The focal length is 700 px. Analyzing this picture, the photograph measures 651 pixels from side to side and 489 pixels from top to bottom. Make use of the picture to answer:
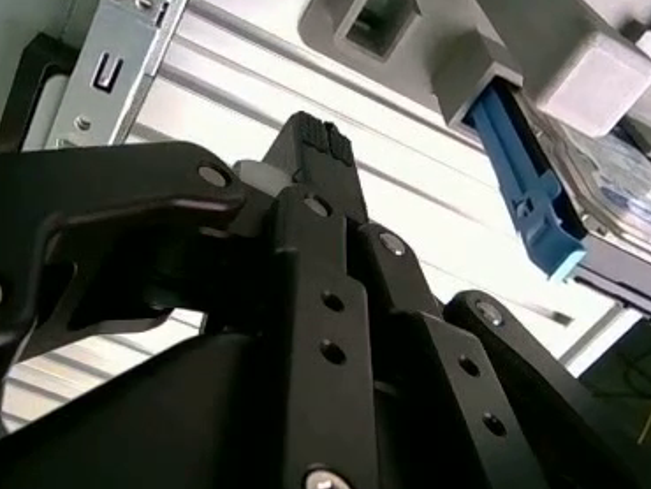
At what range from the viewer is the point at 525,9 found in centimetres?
26.5

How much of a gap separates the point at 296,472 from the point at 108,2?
14.2cm

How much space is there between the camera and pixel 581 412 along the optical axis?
0.354 ft

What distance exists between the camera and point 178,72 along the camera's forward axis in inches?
14.28

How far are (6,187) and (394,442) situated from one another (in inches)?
2.30

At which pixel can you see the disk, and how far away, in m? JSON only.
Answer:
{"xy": [639, 218], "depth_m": 0.268}

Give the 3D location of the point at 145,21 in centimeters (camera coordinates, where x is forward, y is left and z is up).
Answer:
(17.3, 4.6, 5.7)

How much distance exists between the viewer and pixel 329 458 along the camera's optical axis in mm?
70

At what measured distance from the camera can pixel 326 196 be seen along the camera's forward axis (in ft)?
0.435

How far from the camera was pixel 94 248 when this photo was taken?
0.095 meters

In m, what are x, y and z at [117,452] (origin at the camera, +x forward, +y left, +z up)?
(0.067, 0.020, -0.020)

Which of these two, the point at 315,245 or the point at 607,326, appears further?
the point at 607,326

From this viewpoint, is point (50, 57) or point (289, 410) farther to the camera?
point (50, 57)

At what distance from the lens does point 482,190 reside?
411 millimetres

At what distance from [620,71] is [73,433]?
0.197 meters

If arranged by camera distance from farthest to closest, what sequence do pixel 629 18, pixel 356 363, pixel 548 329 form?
pixel 548 329 → pixel 629 18 → pixel 356 363

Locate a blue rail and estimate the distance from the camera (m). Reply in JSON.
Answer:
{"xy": [525, 176], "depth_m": 0.272}

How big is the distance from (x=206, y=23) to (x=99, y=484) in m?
0.317

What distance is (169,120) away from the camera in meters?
0.380
